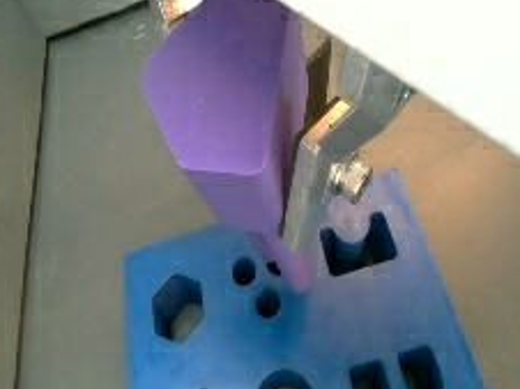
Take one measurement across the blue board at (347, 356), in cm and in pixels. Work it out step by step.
Actual span: about 23.1 cm
Opposite edges: (130, 364), (470, 352)
Apparent span = sqrt((470 - 130)^2 + (364 - 352)^2) = 340 px
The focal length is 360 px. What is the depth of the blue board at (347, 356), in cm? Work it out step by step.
Depth = focal length * actual span / apparent span = 360 * 23.1 / 340 = 24.5 cm
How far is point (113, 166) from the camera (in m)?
0.41
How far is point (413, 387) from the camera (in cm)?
26.7
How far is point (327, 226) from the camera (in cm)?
27.9
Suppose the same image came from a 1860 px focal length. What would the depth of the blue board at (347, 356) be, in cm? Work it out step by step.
Depth = focal length * actual span / apparent span = 1860 * 23.1 / 340 = 126.4 cm
